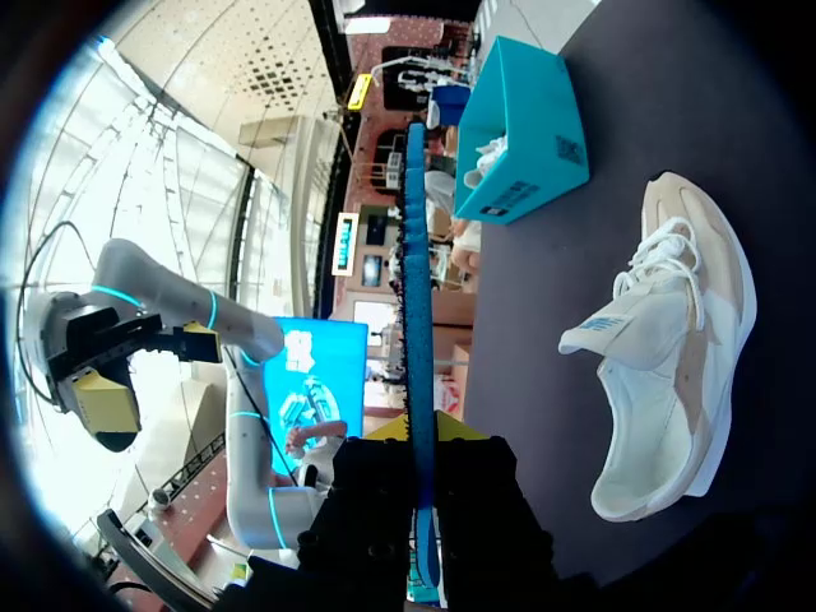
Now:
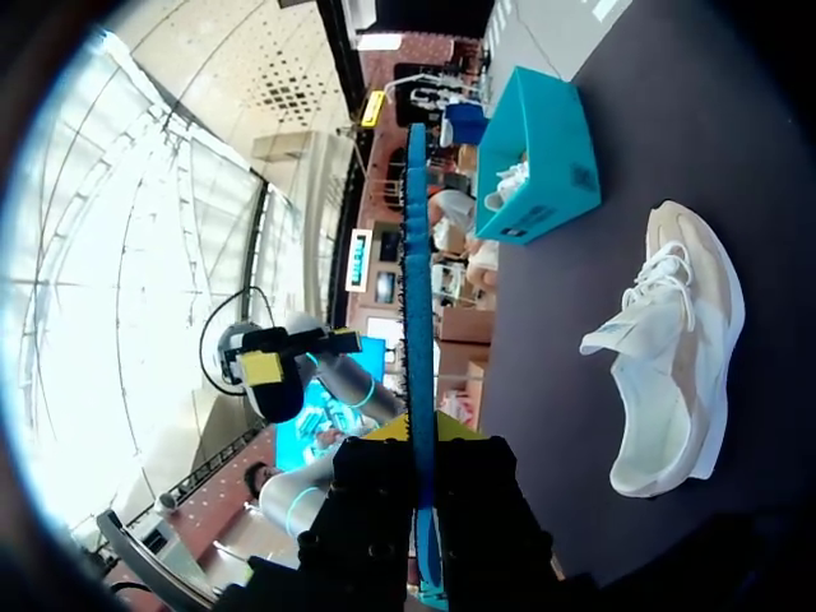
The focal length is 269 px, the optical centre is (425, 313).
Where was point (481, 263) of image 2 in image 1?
[466, 245]
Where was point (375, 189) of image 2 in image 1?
[362, 172]
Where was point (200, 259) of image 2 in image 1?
[187, 248]
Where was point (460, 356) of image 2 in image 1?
[446, 340]
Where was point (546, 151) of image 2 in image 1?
[527, 123]
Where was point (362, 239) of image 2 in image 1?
[349, 222]
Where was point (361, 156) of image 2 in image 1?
[347, 139]
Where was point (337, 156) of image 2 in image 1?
[323, 140]
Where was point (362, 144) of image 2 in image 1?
[349, 128]
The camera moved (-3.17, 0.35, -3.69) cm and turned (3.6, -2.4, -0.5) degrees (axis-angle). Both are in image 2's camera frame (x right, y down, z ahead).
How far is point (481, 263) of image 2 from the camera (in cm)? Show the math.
Same point in image 1: (466, 245)
Lens distortion: small
With the camera's turn undone = (466, 245) rotated by (-3.6, 2.4, 0.5) degrees = (477, 263)
Shift in x = 477 - 481 = -4 px, too small to triangulate
Estimated depth: about 199.8 cm
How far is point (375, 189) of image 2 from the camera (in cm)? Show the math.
Same point in image 1: (362, 172)
Lens distortion: too large to triangulate
Estimated depth: about 701.2 cm
